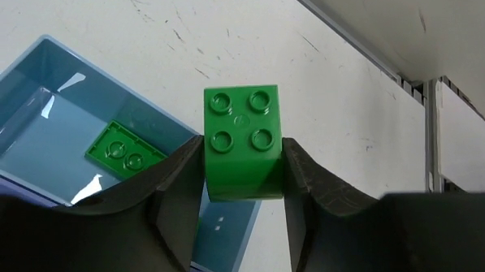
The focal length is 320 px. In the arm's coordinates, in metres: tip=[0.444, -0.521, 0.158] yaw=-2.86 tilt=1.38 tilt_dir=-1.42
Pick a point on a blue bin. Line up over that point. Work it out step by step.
Blue bin: pixel (58, 101)
Where the gripper would land: (242, 144)
Gap right in the image ≈ -0.081 m
Gap up in the image ≈ 0.056 m
Image right, in the arm's axes = (cos(yaw), sin(yaw)) = (cos(-2.86), sin(-2.86)) = (-0.961, -0.278)
Image up, in the arm's axes = (-sin(yaw), cos(yaw)) = (0.278, -0.961)
Move = gap right · image right + gap up · image up = -0.081 · (-0.961, -0.278) + 0.056 · (0.278, -0.961) = (0.093, -0.031) m
Goal = tip + move = (0.444, -0.521) + (0.093, -0.031) = (0.537, -0.552) m
Length of the move = √(0.093² + (-0.031)²) = 0.098 m
Lined up already (within 0.02 m)? 0.098 ≥ 0.02, so no
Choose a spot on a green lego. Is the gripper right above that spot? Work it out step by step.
Green lego: pixel (242, 131)
Where the gripper would land: (242, 144)
Gap right in the image ≈ -0.011 m
Gap up in the image ≈ -0.002 m
Image right, in the arm's axes = (cos(yaw), sin(yaw)) = (cos(-2.86), sin(-2.86)) = (-0.961, -0.278)
Image up, in the arm's axes = (-sin(yaw), cos(yaw)) = (0.278, -0.961)
Move = gap right · image right + gap up · image up = -0.011 · (-0.961, -0.278) + (-0.002) · (0.278, -0.961) = (0.010, 0.005) m
Goal = tip + move = (0.444, -0.521) + (0.010, 0.005) = (0.454, -0.516) m
Length of the move = √(0.010² + 0.005²) = 0.011 m
Lined up (within 0.02 m)? 0.011 < 0.02, so yes
